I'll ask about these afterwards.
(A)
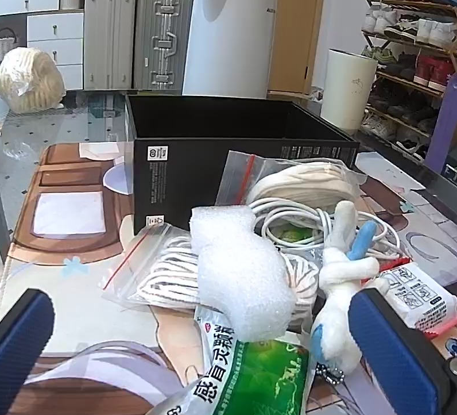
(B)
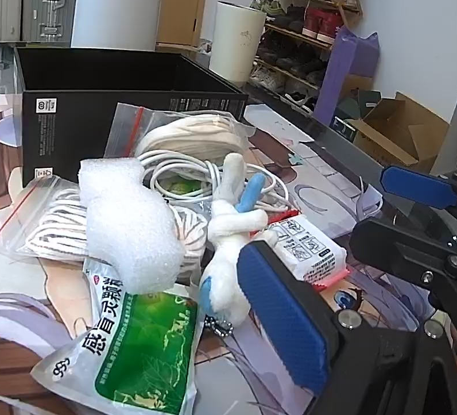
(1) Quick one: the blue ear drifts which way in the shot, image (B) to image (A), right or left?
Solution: right
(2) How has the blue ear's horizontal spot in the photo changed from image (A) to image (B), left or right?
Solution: left
